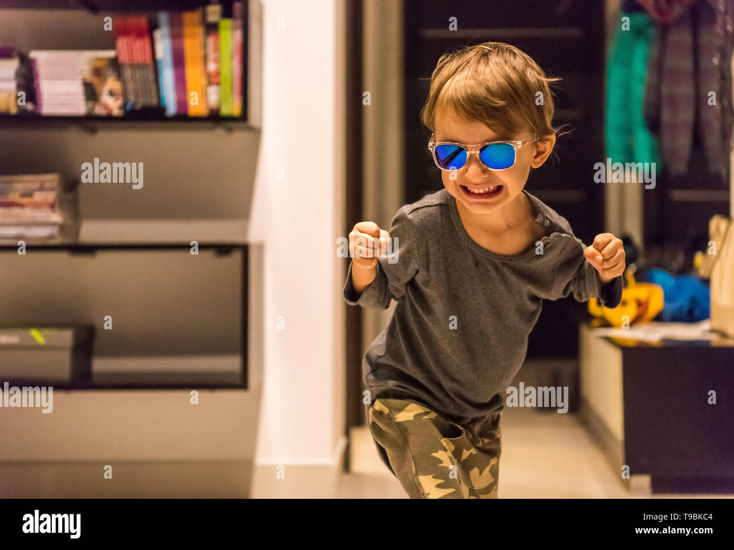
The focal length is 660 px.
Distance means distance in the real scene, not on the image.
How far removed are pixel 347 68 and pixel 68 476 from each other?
61.3 inches

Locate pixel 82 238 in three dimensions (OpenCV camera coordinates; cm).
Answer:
(-87, -11, 202)

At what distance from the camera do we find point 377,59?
241 cm

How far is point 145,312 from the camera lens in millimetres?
2055

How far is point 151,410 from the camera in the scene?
2.04m

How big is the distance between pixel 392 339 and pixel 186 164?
1.14 m

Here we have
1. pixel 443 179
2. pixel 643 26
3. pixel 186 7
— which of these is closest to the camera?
pixel 443 179

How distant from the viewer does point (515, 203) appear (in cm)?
114

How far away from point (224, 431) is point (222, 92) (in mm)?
1006

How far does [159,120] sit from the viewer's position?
1802 mm

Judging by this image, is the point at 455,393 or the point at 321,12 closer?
the point at 455,393

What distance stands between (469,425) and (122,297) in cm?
129

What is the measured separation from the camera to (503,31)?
80.8 inches

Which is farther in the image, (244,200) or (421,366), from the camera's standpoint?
(244,200)

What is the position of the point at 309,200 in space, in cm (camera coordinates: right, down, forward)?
(-17, -22, 197)

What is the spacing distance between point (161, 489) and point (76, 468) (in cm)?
28

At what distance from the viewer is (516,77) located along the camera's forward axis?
1.05 meters

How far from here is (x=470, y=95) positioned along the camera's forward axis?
3.36ft

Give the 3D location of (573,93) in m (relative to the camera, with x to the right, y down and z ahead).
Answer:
(0.73, -0.64, 2.35)

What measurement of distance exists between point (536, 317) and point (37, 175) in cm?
149

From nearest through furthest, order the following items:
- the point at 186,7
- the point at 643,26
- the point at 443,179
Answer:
the point at 443,179 → the point at 186,7 → the point at 643,26

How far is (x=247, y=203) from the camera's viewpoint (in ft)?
6.67

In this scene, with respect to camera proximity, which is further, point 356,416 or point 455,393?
point 356,416
